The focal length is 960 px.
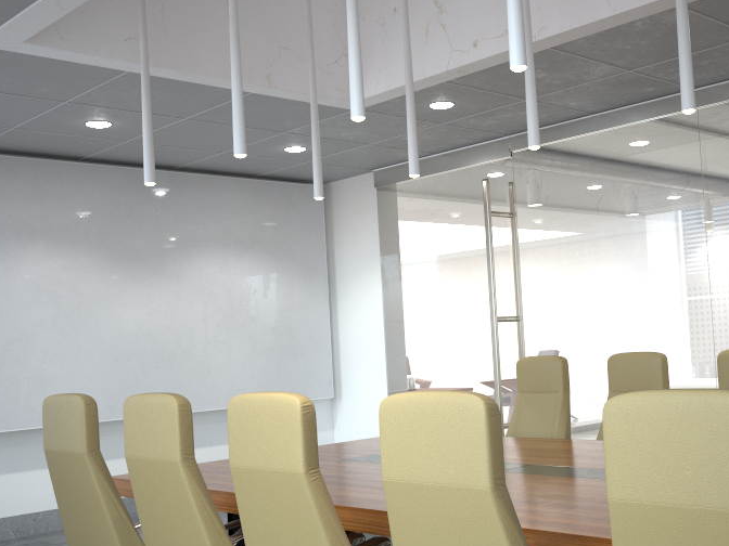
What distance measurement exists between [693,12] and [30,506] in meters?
7.04

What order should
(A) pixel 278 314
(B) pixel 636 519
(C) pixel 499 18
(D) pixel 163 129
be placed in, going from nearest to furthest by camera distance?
(B) pixel 636 519, (C) pixel 499 18, (D) pixel 163 129, (A) pixel 278 314

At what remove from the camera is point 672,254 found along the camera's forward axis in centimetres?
793

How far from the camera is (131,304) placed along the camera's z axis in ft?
31.5

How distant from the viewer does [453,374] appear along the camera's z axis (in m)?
9.83

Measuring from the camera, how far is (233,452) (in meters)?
3.42

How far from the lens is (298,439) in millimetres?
3143

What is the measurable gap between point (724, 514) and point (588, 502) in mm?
1663

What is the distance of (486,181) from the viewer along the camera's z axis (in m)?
9.27

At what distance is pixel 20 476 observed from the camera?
8.95 metres

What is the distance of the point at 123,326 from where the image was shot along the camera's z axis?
9525mm

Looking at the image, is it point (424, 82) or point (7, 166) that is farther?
point (7, 166)

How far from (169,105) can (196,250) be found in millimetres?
2708

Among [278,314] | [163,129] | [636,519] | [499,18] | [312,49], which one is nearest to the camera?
[636,519]

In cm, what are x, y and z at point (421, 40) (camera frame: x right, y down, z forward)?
(42, -172, 714)

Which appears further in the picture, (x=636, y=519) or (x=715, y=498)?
(x=636, y=519)

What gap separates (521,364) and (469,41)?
7.63 ft

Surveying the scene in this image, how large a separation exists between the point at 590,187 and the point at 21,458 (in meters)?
5.72

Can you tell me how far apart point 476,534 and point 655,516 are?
60 cm

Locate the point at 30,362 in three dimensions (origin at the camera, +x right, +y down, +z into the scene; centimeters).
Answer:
(-300, 81, 891)

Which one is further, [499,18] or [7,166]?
[7,166]

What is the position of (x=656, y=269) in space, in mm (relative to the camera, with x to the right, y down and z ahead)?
(2489, -34, 8037)

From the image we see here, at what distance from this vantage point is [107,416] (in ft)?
30.6
